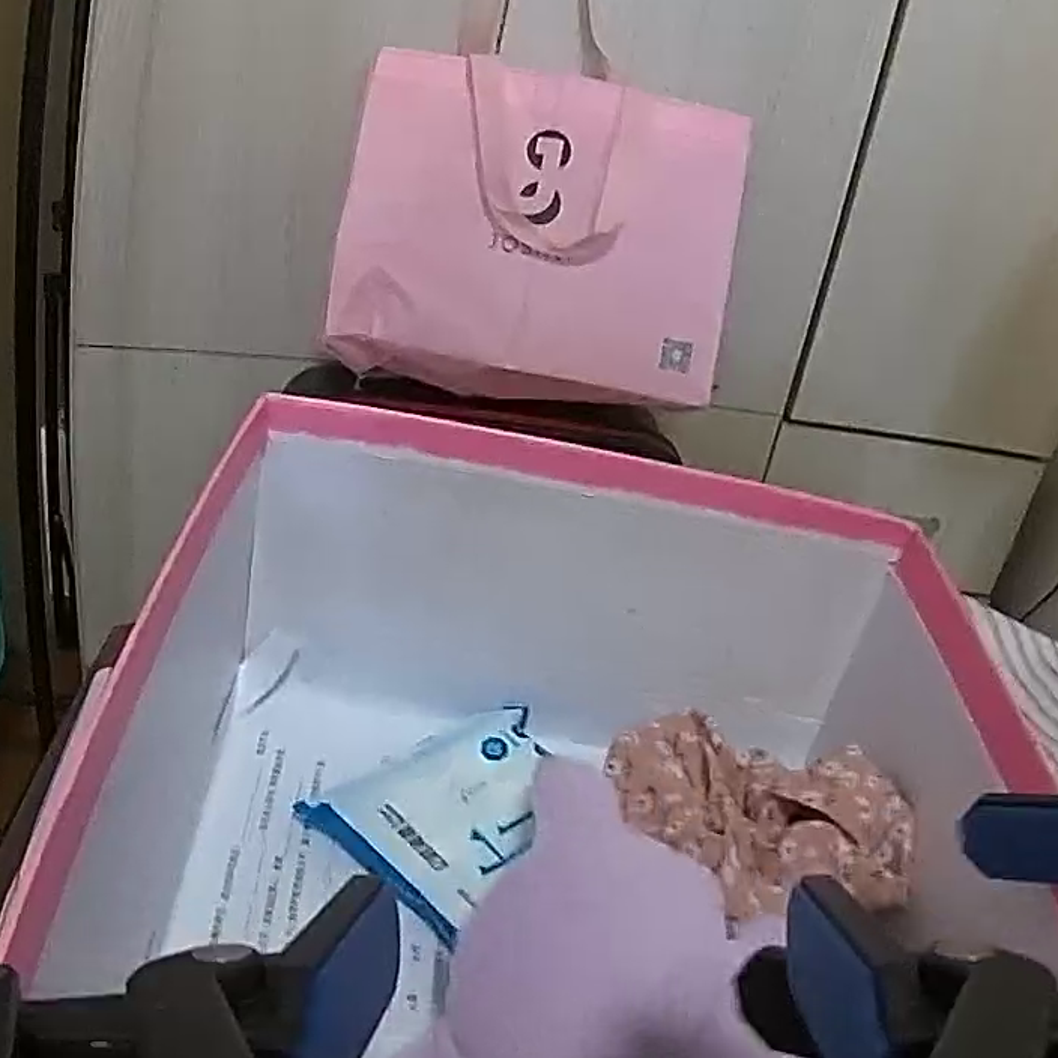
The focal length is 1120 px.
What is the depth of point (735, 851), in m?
0.288
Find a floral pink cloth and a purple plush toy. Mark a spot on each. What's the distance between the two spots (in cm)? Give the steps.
Floral pink cloth: pixel (767, 810), depth ≈ 30.1 cm
Purple plush toy: pixel (601, 991), depth ≈ 23.8 cm
Difference in the image plane ≈ 5.5 cm
Depth difference = 30.1 - 23.8 = 6.3 cm
Total distance = √(difference in the image plane² + depth difference²) = √(5.5² + 6.3²) = 8.4 cm
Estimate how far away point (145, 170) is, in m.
0.852
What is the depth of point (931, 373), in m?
1.112
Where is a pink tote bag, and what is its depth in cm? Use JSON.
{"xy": [541, 239], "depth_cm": 83.9}
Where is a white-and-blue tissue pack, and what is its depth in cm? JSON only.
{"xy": [444, 810], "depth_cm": 31.2}
